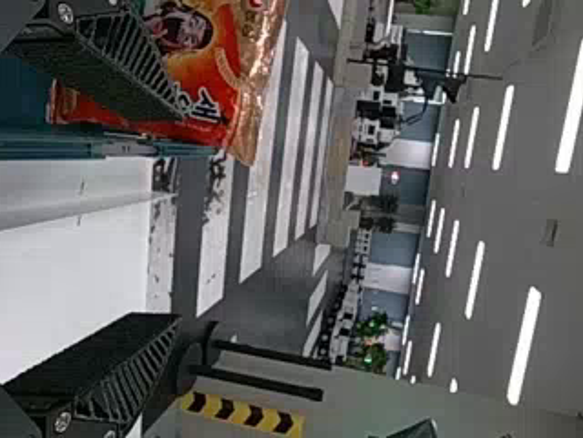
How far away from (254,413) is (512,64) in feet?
19.533

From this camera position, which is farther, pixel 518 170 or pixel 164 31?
pixel 518 170

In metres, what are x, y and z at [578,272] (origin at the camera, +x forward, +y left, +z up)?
(2.981, -2.299, -0.432)

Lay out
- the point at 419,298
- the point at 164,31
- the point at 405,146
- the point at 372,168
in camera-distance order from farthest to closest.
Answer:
the point at 405,146, the point at 419,298, the point at 372,168, the point at 164,31

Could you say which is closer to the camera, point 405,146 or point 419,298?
point 419,298

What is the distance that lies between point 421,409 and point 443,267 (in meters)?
6.841

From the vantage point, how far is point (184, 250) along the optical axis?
2323 mm

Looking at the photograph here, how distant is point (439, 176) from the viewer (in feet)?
38.831

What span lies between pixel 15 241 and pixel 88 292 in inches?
5.12

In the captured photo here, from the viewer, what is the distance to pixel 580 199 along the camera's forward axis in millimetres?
3127

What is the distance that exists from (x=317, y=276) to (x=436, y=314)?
330.0cm

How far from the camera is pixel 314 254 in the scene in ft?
22.334

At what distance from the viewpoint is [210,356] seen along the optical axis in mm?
2842

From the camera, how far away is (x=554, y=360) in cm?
315.0

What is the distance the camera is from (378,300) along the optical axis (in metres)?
14.527

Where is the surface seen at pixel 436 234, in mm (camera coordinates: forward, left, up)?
(10746, -4044, -432)

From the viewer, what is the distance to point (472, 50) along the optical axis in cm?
906.5

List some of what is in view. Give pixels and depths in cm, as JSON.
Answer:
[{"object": "orange bag", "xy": [250, 101], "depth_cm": 38.0}]
